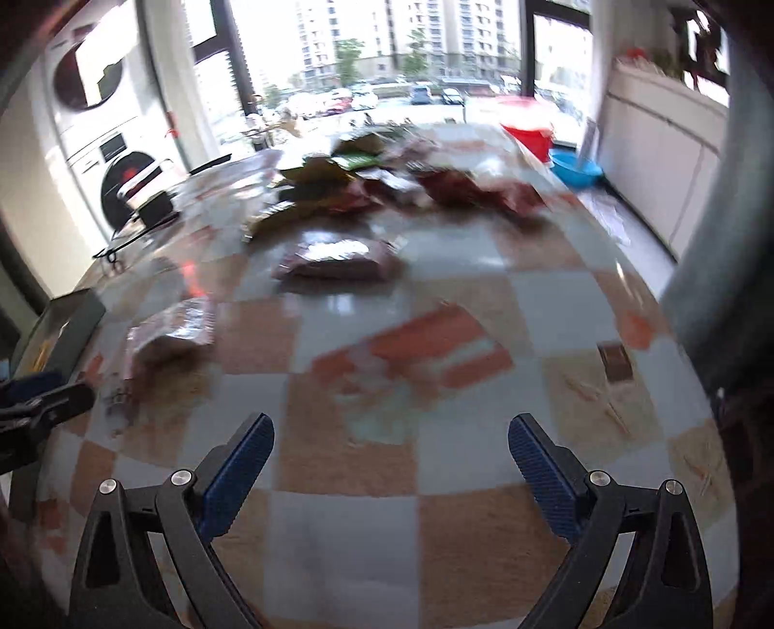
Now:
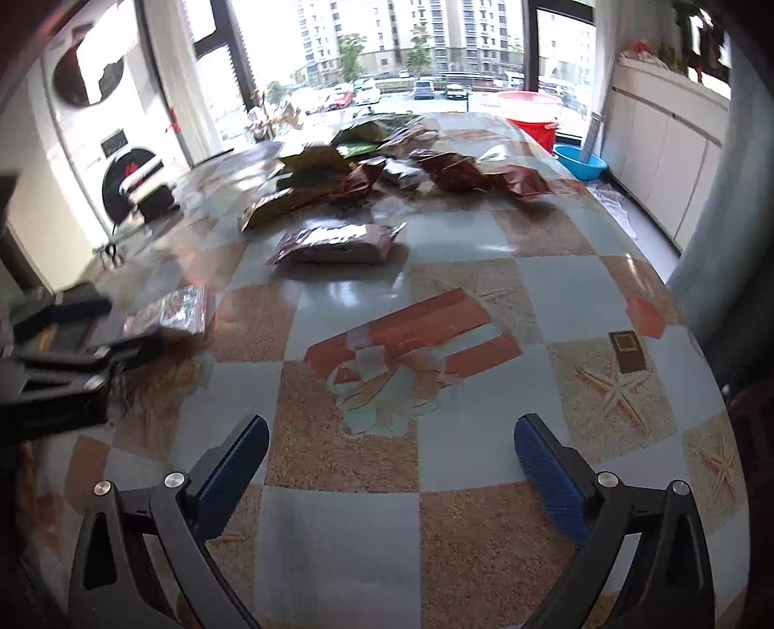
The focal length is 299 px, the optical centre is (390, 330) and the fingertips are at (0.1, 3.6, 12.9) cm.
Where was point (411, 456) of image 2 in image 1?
[411, 463]
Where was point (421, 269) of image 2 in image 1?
[419, 284]
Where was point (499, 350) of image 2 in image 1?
[493, 362]
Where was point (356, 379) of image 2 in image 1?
[358, 390]
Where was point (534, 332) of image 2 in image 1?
[526, 344]
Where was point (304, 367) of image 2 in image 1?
[308, 379]
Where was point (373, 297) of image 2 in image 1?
[374, 312]
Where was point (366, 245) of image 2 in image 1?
[368, 262]
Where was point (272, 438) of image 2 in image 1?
[277, 444]
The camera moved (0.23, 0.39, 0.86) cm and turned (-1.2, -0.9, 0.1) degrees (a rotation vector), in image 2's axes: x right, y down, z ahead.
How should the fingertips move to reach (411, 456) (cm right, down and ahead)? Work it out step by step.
Same point in image 1: (411, 463)
Lens distortion: small
Without the rotation = (411, 463) rotated by (1.2, 0.9, -0.1) degrees = (416, 456)
Shift in x = 416 - 411 = 5 px, too small to triangulate
Estimated depth ≈ 11.0 cm
Right of the camera ≈ 0.8 cm
Down from the camera ≈ 5.0 cm
Offset = (right, down, depth) - fingertips = (0.8, 5.0, 11.0) - (0.1, 3.6, 12.9) = (0.7, 1.4, -1.9) cm
Between the fingers? yes
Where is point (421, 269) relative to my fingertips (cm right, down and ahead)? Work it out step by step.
Same point in image 1: (419, 284)
Lens distortion: small
Without the rotation = (419, 284) rotated by (1.2, 0.9, -0.1) degrees = (424, 277)
Shift in y = 277 - 269 = 8 px, too small to triangulate
Estimated depth ≈ 17.4 cm
Right of the camera = (x - centre x) × depth / focal length = (421 - 390) × 17.4 / 299 = 1.8 cm
Down from the camera = (y - centre y) × depth / focal length = (269 - 330) × 17.4 / 299 = -3.5 cm
Offset = (right, down, depth) - fingertips = (1.8, -3.5, 17.4) - (0.1, 3.6, 12.9) = (1.7, -7.1, 4.5) cm
Between the fingers? no
